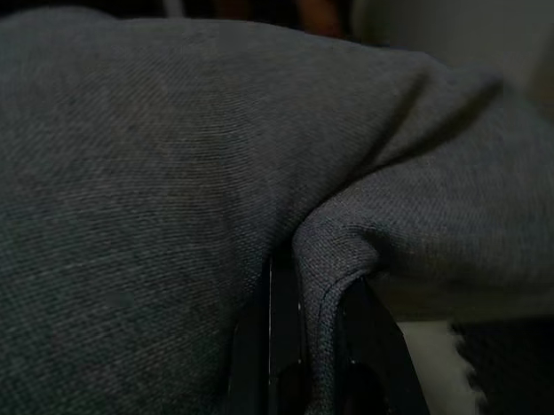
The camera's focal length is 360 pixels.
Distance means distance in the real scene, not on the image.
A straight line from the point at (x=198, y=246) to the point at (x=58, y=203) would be 0.025 m long.
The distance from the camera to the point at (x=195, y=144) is 0.078 m.
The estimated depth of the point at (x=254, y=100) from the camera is 0.093 m.
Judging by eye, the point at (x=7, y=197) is 0.061 m from the camera.
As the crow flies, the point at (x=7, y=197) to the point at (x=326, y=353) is 0.064 m.
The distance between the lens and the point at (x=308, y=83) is 0.102 m.
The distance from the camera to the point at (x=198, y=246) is 0.071 m.
